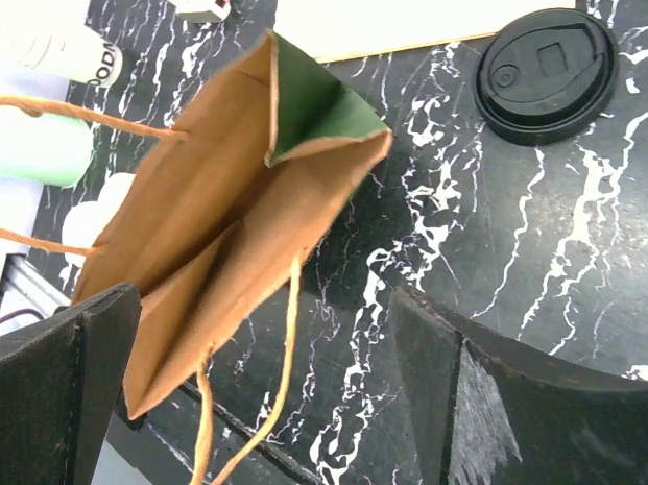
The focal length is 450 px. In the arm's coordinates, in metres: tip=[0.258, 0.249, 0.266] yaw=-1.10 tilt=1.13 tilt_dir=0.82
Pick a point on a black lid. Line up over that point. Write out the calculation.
Black lid: pixel (546, 68)
Spot straight below the gripper: (459, 298)
Offset right in the picture ≈ 0.076 m
Offset up in the picture ≈ 0.151 m
Picture right, in the arm's axes = (cos(yaw), sin(yaw)) = (cos(-1.10), sin(-1.10)) = (0.454, -0.891)
Picture up, in the arm's axes = (-sin(yaw), cos(yaw)) = (0.891, 0.454)
Move = offset right * picture right + offset up * picture up = 0.076 * (0.454, -0.891) + 0.151 * (0.891, 0.454) = (0.169, 0.001) m
New position = tip + move = (0.258, 0.249) + (0.169, 0.001) = (0.427, 0.250) m
Distance to move = sqrt(0.169^2 + 0.001^2) = 0.169 m
Lined up before the move (within 0.02 m)? 0.169 >= 0.02, so no
